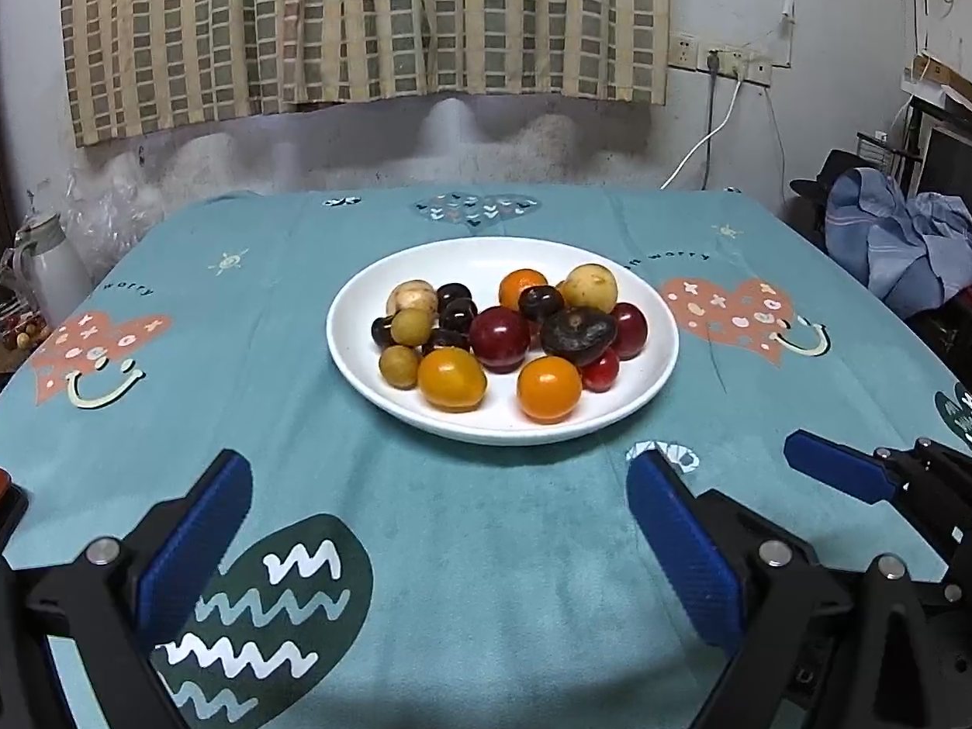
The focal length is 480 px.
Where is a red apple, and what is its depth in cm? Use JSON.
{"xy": [499, 334], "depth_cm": 31.5}
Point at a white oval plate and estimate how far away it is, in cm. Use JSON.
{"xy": [478, 264], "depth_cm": 44.3}
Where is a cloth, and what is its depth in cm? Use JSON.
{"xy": [517, 667], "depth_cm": 16.4}
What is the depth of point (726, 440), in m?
0.261
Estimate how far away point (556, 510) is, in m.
0.236
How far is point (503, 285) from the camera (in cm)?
36.0
